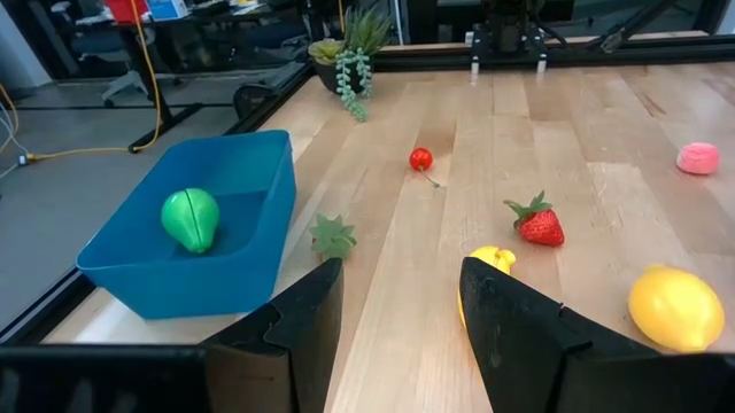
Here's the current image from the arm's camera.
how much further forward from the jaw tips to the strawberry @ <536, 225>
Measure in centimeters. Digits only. 17.8
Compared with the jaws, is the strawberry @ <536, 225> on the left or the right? right
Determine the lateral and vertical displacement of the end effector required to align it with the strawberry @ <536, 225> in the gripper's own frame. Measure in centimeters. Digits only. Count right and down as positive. 12.2, 5.7
